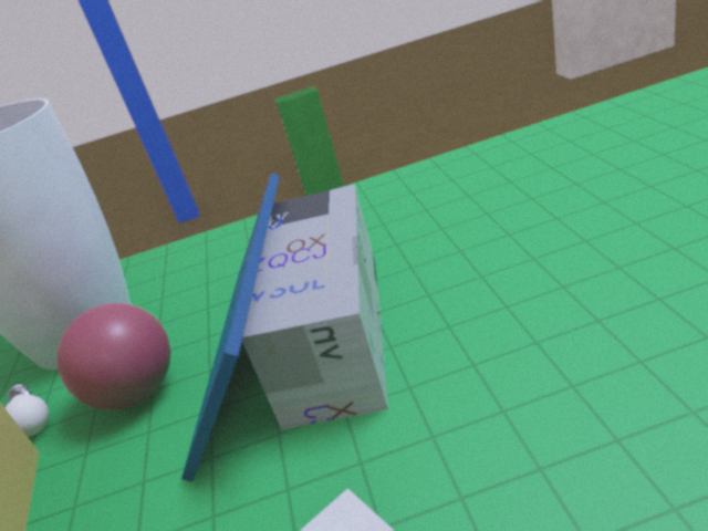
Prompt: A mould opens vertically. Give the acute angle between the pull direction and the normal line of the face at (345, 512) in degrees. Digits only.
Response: 0

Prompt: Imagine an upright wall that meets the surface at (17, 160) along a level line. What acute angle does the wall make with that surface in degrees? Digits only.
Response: 0

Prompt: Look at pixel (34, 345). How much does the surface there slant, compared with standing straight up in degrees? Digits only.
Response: 11

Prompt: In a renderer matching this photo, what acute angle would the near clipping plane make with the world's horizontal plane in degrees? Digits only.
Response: 59

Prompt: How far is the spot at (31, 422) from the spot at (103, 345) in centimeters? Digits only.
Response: 7

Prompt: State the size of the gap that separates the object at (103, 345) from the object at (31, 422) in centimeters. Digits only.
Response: 2

